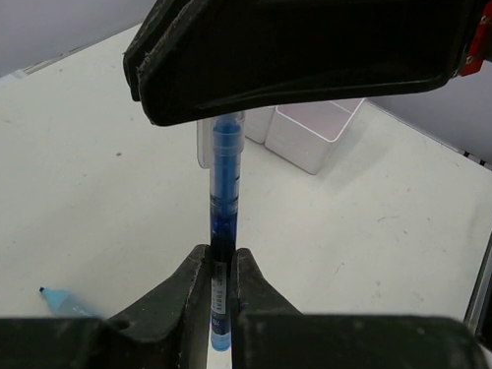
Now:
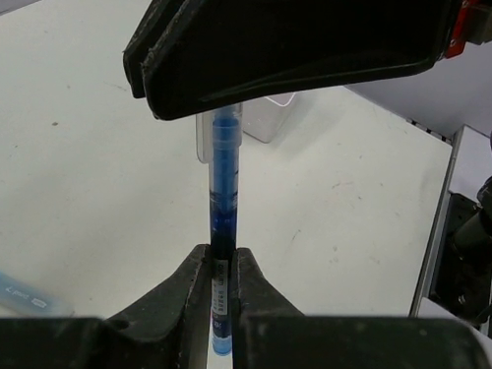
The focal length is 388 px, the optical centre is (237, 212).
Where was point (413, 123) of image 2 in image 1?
[466, 154]
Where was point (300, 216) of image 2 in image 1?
[344, 249]
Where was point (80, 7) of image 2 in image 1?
hidden
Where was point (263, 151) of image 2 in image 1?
[309, 182]
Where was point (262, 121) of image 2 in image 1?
[310, 154]
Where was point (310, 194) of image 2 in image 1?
[355, 227]
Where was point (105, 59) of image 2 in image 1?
hidden
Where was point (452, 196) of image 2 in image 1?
out of view
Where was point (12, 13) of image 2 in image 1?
[85, 50]
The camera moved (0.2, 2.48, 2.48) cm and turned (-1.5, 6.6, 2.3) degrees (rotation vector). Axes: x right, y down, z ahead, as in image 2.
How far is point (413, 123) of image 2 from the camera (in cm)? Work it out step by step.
In image 1: (466, 154)
Lens distortion: small
Without the rotation = (466, 154) rotated by (1.5, -6.6, -2.3) degrees = (408, 139)
Shift in y = 139 − 123 = 16 px
Pixels from centre = 139 − 212 = -73 px
Depth = (focal length × move down − pixels from centre × move ahead) / shift = (388 × 2.48 − (-73) × 2.48) / 16 = (962.24 − (-181.04)) / 16 = 1143.28 / 16 = 71.5 cm
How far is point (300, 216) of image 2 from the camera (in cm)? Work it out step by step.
In image 1: (344, 249)
Lens distortion: small
Without the rotation = (344, 249) rotated by (1.5, -6.6, -2.3) degrees = (298, 235)
Shift in y = 235 − 216 = 19 px
Pixels from centre = 235 − 212 = 23 px
Depth = (focal length × move down − pixels from centre × move ahead) / shift = (388 × 2.48 − 23 × 2.48) / 19 = (962.24 − 57.04) / 19 = 905.2 / 19 = 47.6 cm
